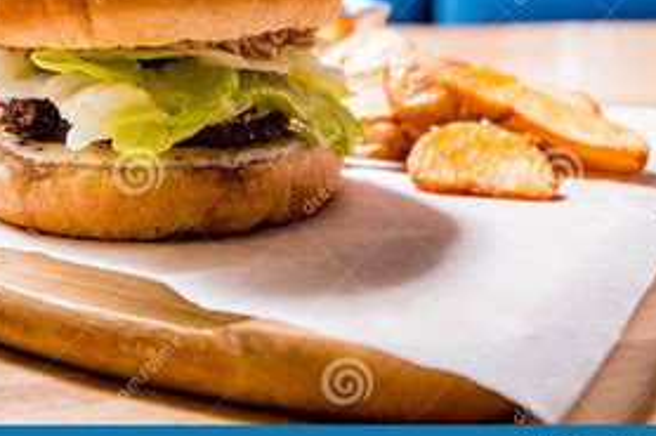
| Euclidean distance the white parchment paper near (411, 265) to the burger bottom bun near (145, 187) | 3.0 in |
